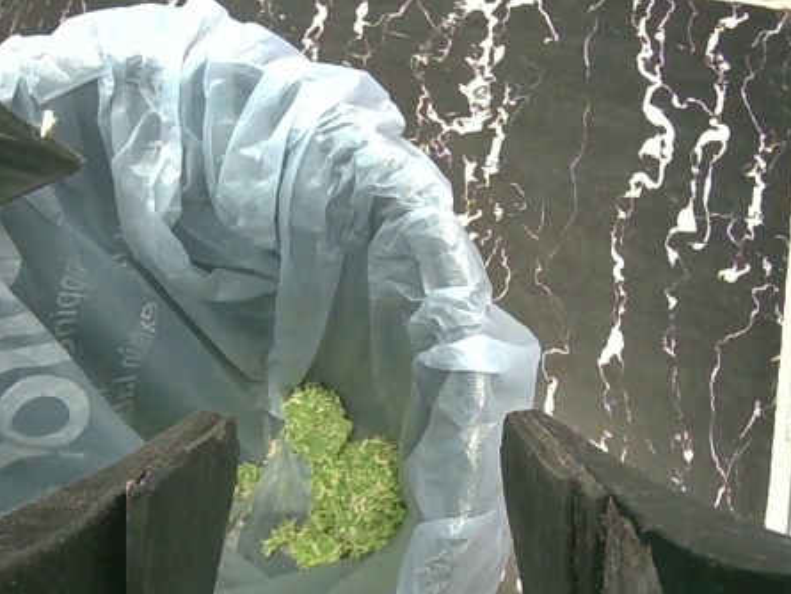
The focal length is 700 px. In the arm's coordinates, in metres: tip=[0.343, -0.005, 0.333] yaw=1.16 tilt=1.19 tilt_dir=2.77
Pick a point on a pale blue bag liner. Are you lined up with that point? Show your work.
Pale blue bag liner: at (249, 240)
Going straight down, the gripper lands at: (398, 501)
Gap right in the picture ~ -0.051 m
Gap up in the picture ~ 0.089 m
Picture right, in the arm's axes = (cos(yaw), sin(yaw)) = (cos(1.16), sin(1.16)) = (0.399, 0.917)
Picture up, in the arm's axes = (-sin(yaw), cos(yaw)) = (-0.917, 0.399)
Move = gap right * picture right + gap up * picture up = -0.051 * (0.399, 0.917) + 0.089 * (-0.917, 0.399) = (-0.102, -0.011) m
Target = tip + move = (0.343, -0.005) + (-0.102, -0.011) = (0.241, -0.016) m
Length of the move = sqrt((-0.102)**2 + (-0.011)**2) = 0.103 m
Lined up (within 0.02 m)? 0.103 >= 0.02, so no
